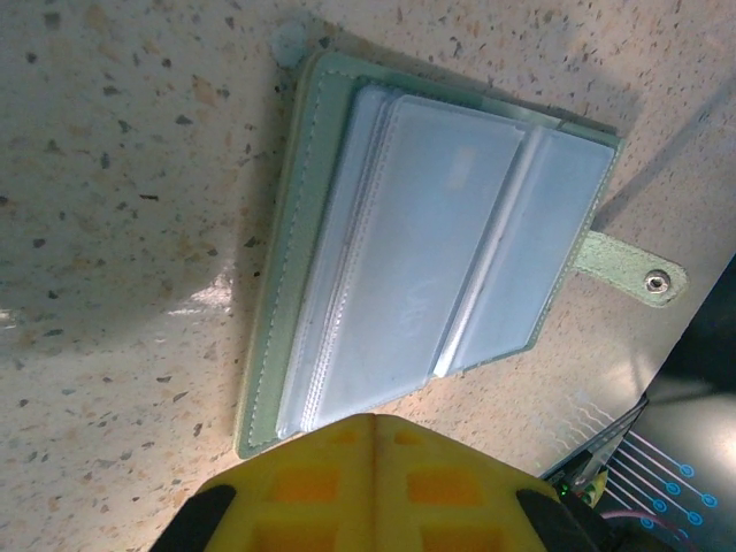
In this image, the depth of pixel (x=130, y=462) is roughly 10.8 centimetres.
The camera's distance to pixel (x=627, y=492) is greater than its distance to pixel (x=320, y=403) by 57.0 centimetres.
In the real scene, pixel (x=421, y=16) and pixel (x=627, y=492) are separated by 82.4 centimetres, point to point.
Seen from the camera, pixel (x=421, y=16) lies at a depth of 9.9 centimetres.
The image puts pixel (x=393, y=97) at a depth of 9.3 centimetres.
Comparing how far pixel (x=699, y=221) and pixel (x=288, y=346) are from the camera, the farther is pixel (x=699, y=221).
